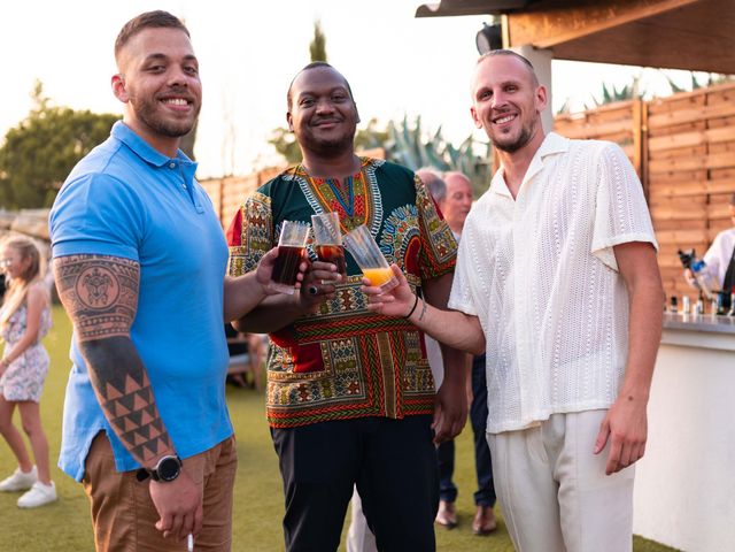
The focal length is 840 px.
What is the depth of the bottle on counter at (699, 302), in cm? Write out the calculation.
Edge pixels: (699, 293), (698, 314)
Actual size ≈ 12.7 cm
Size in pixels = √((699 - 698)² + (314 - 293)²) = 21 px
Depth = focal length × actual size / size in pixels = 840 × 12.7 / 21 = 508.0 cm
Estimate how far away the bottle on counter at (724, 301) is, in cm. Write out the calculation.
Edge pixels: (723, 290), (723, 315)
Actual size ≈ 14.2 cm
Size in pixels = 315 - 290 = 25 px
Depth = focal length × actual size / size in pixels = 840 × 14.2 / 25 = 477.1 cm
